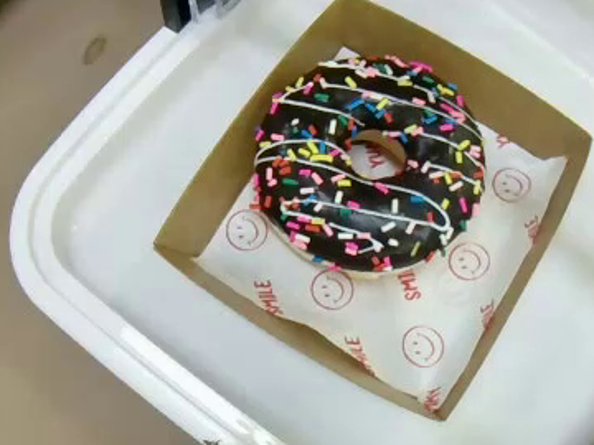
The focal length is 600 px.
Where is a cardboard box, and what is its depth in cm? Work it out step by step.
Position in the image: (353, 23)
Opposite edges: (240, 112), (524, 289)
Apparent size = sqrt((524 - 240)**2 + (289 - 112)**2) = 335 px
True size ~ 13.3 cm
Depth = focal length * true size / apparent size = 600 * 13.3 / 335 = 23.8 cm
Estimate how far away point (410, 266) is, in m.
0.228
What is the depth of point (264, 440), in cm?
21.6
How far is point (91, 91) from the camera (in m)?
0.255
